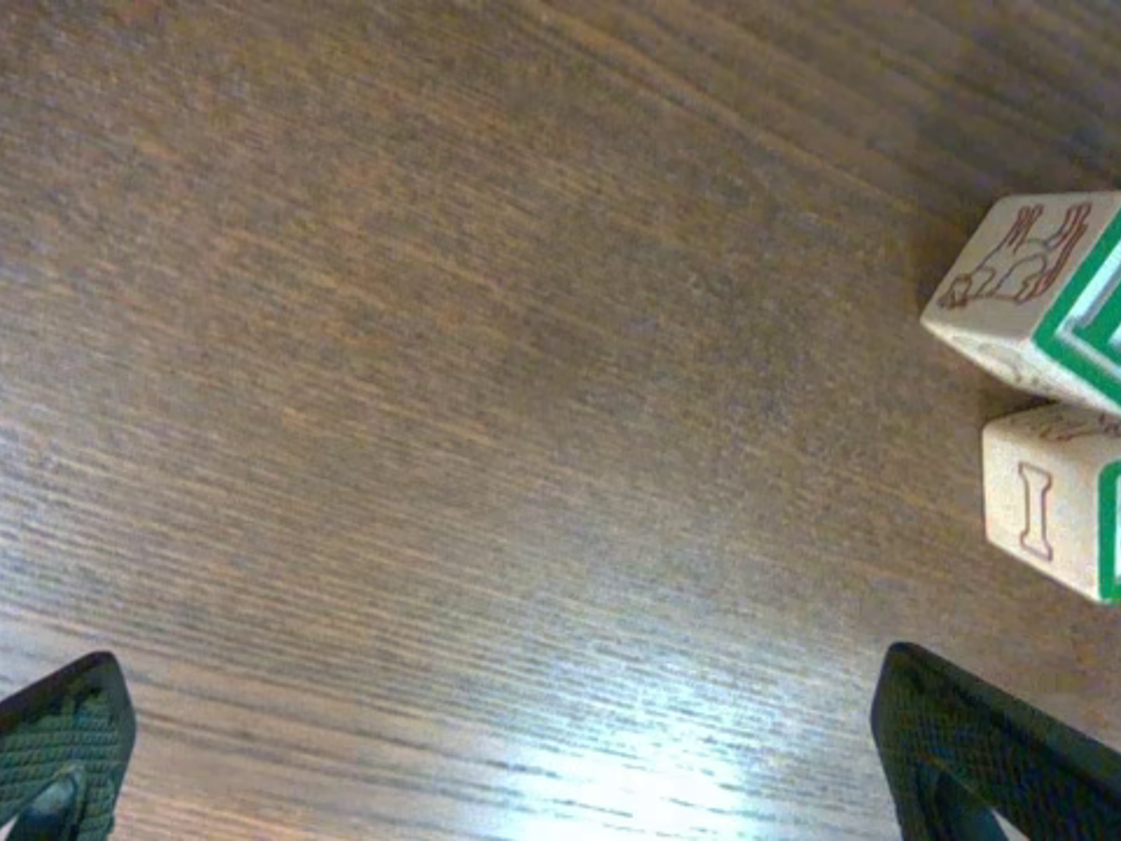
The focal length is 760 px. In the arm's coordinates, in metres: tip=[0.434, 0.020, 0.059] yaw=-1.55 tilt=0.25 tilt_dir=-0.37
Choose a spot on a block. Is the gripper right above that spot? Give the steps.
Block: at (1084, 290)
Where the gripper would land: (475, 512)
Offset right in the picture ≈ 0.103 m
Offset up in the picture ≈ 0.049 m
Picture right, in the arm's axes = (cos(yaw), sin(yaw)) = (cos(-1.55), sin(-1.55)) = (0.021, -1.000)
Picture up, in the arm's axes = (-sin(yaw), cos(yaw)) = (1.000, 0.021)
Move = offset right * picture right + offset up * picture up = 0.103 * (0.021, -1.000) + 0.049 * (1.000, 0.021) = (0.051, -0.102) m
New position = tip + move = (0.434, 0.020) + (0.051, -0.102) = (0.485, -0.082) m
Length of the move = sqrt(0.051^2 + (-0.102)^2) = 0.114 m
Lined up (within 0.02 m)? 0.114 >= 0.02, so no
